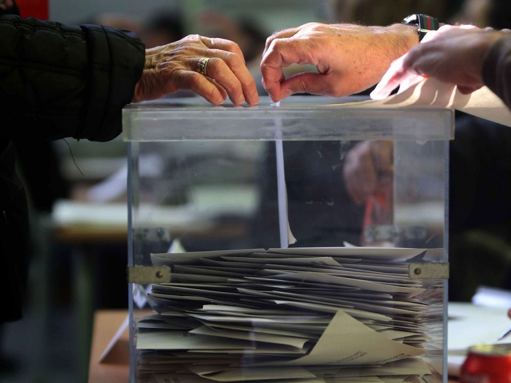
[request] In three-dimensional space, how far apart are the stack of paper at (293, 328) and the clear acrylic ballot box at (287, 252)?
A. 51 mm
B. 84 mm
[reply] B.
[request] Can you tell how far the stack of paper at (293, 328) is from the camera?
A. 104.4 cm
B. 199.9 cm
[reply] A.
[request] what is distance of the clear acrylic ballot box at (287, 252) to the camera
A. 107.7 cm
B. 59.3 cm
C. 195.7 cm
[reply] A.
